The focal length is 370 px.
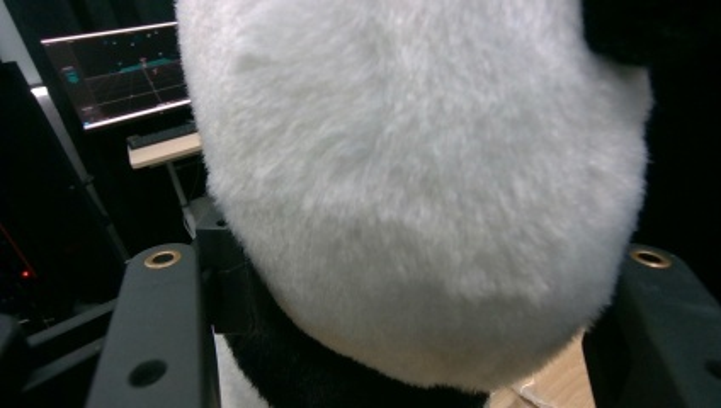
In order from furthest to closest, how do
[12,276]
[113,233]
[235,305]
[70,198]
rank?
[113,233]
[12,276]
[70,198]
[235,305]

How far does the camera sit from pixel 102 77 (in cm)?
155.2

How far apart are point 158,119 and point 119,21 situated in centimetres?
43.1

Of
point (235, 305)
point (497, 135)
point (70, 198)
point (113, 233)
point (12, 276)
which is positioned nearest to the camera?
point (497, 135)

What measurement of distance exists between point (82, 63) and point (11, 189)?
1.853 ft

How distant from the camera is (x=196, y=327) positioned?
61 millimetres

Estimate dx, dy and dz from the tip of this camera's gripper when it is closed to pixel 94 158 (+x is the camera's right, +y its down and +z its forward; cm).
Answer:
(-119.4, -19.9, 152.6)

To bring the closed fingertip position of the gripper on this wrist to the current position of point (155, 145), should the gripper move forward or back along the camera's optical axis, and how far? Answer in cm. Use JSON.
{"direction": "forward", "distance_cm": 144.4}

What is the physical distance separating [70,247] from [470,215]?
191.2cm

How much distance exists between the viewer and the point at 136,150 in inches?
59.43

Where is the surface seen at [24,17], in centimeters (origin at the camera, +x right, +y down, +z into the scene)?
(-126.0, -70.0, 138.0)

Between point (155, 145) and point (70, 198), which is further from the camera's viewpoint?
point (155, 145)

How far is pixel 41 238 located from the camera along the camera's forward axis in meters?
1.524

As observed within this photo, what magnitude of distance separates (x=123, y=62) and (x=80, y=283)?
997mm

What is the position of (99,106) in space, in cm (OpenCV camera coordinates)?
(-111.2, -41.8, 155.7)

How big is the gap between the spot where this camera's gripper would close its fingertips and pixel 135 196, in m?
2.039

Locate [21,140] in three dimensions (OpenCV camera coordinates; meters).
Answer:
(-1.181, -0.224, 1.274)

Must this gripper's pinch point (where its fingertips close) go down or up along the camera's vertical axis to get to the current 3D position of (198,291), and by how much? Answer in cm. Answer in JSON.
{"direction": "down", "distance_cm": 2.1}

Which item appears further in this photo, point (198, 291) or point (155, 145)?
point (155, 145)

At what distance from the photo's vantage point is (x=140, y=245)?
187.1 cm

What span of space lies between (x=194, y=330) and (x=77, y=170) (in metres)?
1.684

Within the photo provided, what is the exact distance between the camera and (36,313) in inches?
56.74

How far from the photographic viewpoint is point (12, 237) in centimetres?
152.5

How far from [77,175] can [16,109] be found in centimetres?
26.4

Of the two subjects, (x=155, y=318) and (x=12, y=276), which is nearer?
(x=155, y=318)

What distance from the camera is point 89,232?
4.721 ft

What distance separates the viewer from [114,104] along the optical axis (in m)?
1.600
